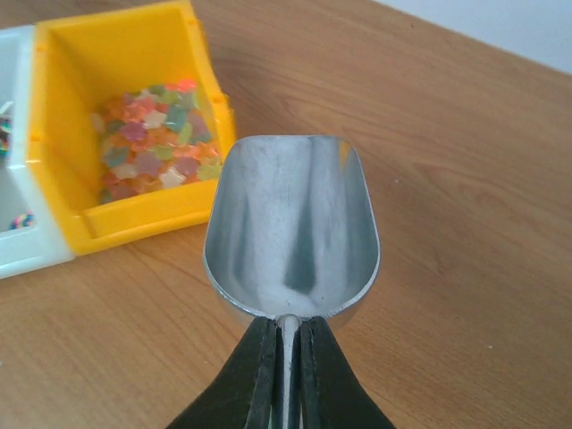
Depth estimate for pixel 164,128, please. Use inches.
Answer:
Approx. 11.8 in.
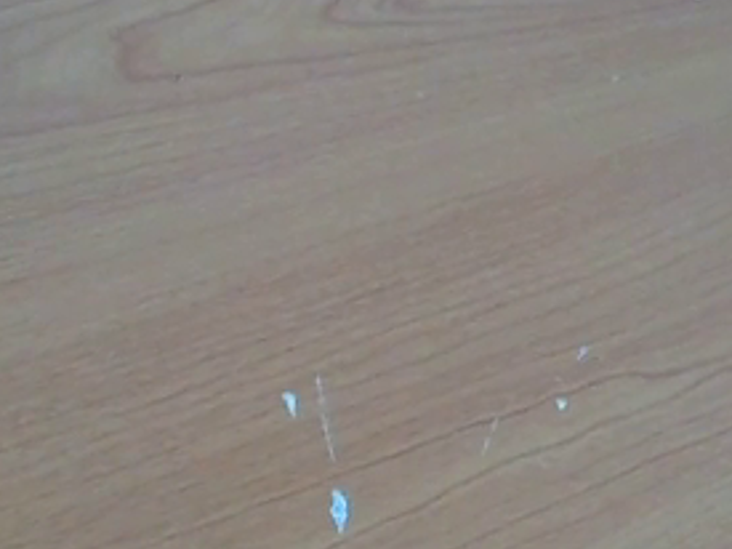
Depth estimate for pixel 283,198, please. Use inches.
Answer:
Approx. 15.0 in.
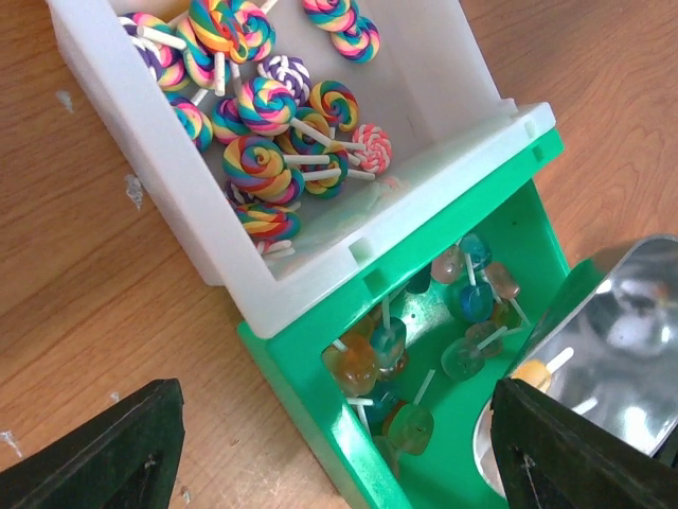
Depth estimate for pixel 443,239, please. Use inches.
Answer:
Approx. 5.1 in.
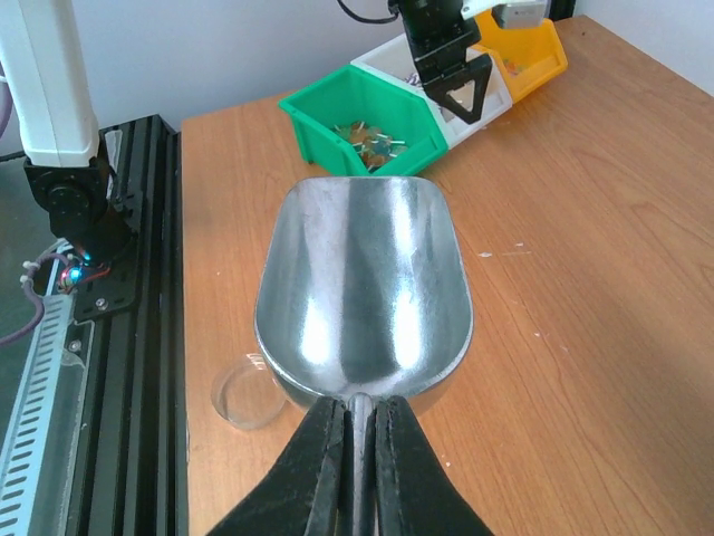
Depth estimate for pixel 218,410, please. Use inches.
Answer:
Approx. 15.3 in.
